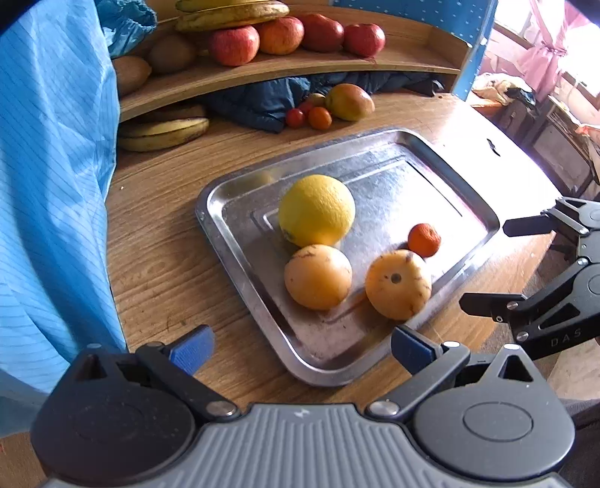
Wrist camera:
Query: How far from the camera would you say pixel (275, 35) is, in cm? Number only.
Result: 27.1
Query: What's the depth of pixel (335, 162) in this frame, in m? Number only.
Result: 0.300
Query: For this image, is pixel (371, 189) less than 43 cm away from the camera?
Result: Yes.
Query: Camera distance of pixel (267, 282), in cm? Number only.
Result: 21.9
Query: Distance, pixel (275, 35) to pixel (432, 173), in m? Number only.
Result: 0.272
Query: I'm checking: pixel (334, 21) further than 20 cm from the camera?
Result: Yes.
